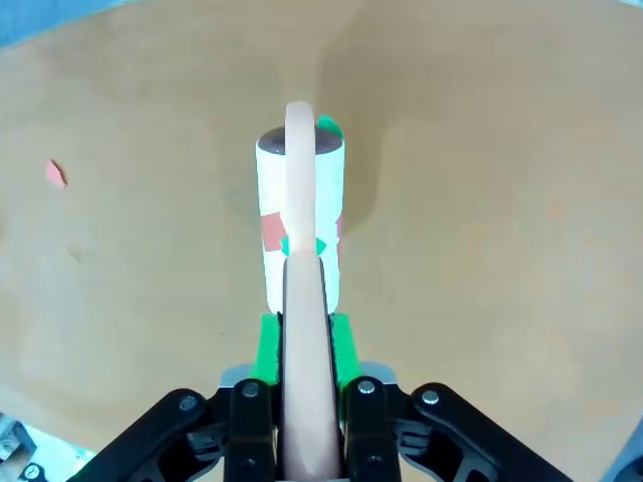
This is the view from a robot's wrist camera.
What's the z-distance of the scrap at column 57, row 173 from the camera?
329 mm.
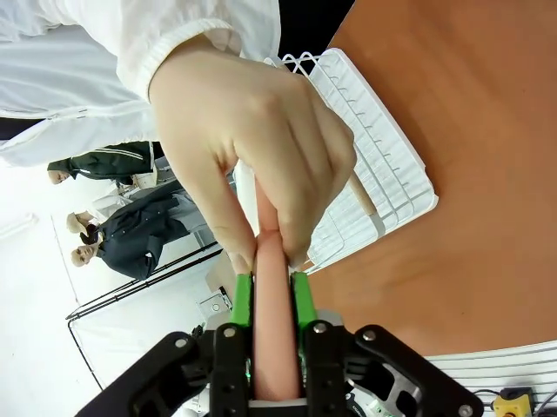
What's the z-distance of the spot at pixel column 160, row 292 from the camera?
3272 mm.
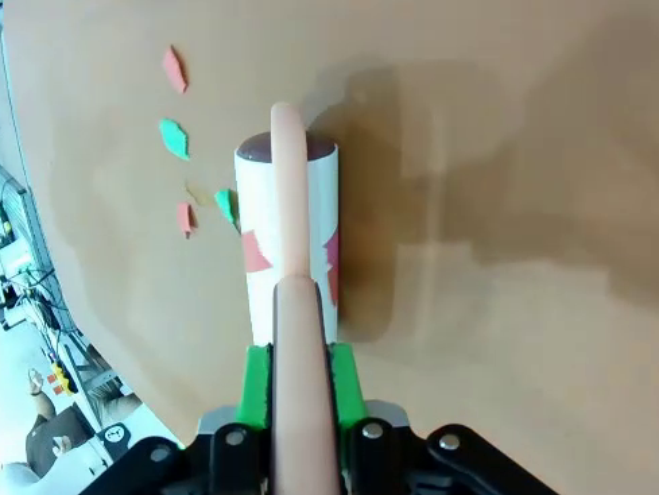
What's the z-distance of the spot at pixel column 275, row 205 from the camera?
171 mm.
